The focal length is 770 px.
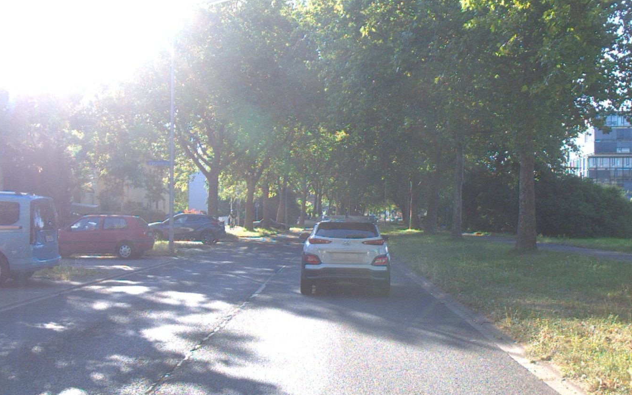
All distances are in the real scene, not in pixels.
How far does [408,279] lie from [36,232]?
367 inches

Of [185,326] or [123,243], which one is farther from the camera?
[123,243]

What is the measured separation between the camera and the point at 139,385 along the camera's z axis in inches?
276

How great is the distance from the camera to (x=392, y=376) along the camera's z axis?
293 inches

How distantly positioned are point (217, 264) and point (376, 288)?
1083cm

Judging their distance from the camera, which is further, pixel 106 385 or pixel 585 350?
pixel 585 350

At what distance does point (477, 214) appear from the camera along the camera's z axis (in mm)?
73981

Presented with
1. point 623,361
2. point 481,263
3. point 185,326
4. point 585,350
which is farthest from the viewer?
point 481,263

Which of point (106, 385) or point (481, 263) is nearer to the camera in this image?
point (106, 385)

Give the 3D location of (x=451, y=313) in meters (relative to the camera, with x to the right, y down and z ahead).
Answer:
(2.25, 1.84, 12.66)

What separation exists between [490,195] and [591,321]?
5829 centimetres

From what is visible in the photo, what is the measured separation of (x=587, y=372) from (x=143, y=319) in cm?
676

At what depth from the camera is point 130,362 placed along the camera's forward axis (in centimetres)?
810

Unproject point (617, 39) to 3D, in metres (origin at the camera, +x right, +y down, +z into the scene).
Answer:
(9.51, -4.75, 24.05)

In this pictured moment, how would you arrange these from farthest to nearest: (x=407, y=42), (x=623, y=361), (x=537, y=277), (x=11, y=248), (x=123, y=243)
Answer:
(x=123, y=243)
(x=407, y=42)
(x=537, y=277)
(x=11, y=248)
(x=623, y=361)

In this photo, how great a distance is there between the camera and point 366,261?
14448mm

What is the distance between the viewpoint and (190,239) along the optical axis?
3563 cm

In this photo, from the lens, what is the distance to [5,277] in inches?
602

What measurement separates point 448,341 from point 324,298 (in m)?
5.27

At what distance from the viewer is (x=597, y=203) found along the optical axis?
63009 millimetres

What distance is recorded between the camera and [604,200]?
213ft

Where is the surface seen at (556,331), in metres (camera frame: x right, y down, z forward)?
(2.98, 1.59, 9.40)

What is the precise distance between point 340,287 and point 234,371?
7748 mm
